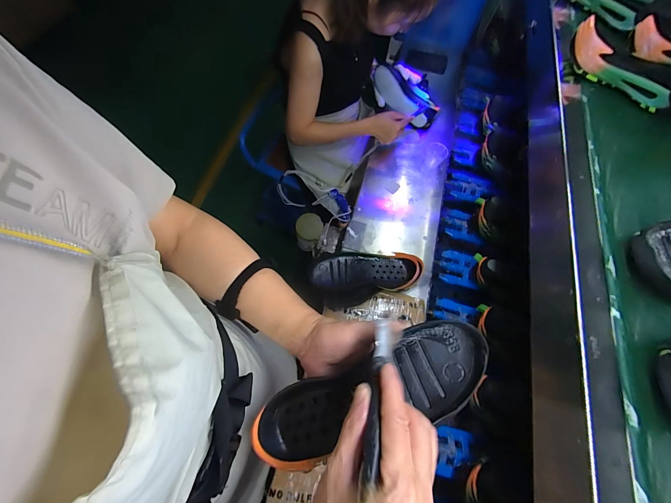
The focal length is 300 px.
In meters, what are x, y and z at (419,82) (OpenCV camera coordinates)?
(0.266, -0.538, 0.948)

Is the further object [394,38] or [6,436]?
[394,38]

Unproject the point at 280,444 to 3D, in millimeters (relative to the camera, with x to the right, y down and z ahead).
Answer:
(-58, 203, 313)

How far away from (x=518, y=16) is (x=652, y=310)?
1240mm

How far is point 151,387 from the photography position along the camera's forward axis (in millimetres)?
169

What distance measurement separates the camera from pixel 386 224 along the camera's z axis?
83.0cm

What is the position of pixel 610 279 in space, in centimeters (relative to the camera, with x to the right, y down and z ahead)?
(32.6, 3.4, 35.4)

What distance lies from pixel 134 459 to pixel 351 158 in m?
1.047

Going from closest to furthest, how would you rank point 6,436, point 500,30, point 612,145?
1. point 6,436
2. point 612,145
3. point 500,30

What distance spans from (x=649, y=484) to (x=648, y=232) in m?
0.261

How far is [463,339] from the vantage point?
31.0 cm

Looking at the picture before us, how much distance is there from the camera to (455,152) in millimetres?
1033

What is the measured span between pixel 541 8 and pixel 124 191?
4.776ft

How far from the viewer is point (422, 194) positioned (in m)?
0.884

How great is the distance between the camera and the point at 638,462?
0.901 feet

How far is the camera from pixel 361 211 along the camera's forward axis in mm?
842

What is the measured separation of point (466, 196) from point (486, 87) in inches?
25.25

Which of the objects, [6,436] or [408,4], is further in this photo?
[408,4]

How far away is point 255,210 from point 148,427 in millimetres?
1355

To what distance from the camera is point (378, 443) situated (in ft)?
0.709

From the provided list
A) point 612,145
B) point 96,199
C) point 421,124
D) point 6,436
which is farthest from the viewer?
point 421,124

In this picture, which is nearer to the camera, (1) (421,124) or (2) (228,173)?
(1) (421,124)

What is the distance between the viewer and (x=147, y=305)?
0.202 meters
